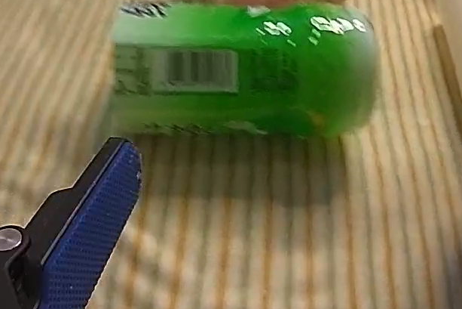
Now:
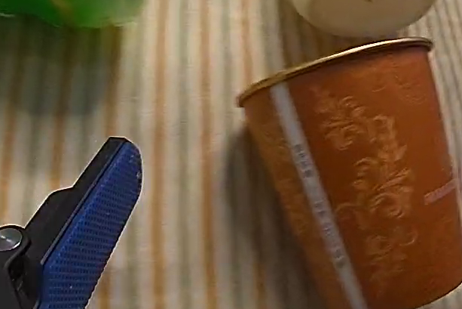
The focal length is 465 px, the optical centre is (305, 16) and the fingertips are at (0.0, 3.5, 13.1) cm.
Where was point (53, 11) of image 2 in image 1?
[309, 126]
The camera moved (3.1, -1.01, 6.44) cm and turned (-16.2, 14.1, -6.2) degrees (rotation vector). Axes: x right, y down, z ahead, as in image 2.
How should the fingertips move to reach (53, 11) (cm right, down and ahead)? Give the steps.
Same point in image 1: (309, 126)
Lens distortion: too large to triangulate
Depth by eye ≈ 13.6 cm
Right of the camera ≈ -8.2 cm
Down from the camera ≈ -0.2 cm
From the fingertips = (right, down, depth) - fingertips = (-8.2, -0.2, 13.6) - (0.0, 3.5, 13.1) = (-8.2, -3.7, 0.5) cm
Between the fingers? no
